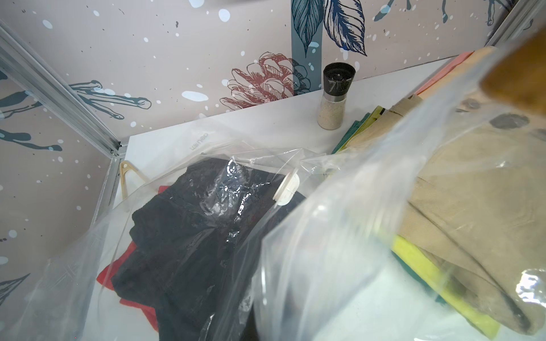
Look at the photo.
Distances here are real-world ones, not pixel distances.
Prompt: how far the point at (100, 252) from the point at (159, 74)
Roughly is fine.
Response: 384 millimeters

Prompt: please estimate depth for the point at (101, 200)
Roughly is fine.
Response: 486 millimeters

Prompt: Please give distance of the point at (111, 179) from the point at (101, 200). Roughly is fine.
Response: 53 millimeters

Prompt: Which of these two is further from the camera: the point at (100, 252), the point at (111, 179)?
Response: The point at (111, 179)

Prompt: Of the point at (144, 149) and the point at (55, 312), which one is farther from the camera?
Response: The point at (144, 149)

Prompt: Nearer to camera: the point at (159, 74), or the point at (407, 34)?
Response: The point at (159, 74)

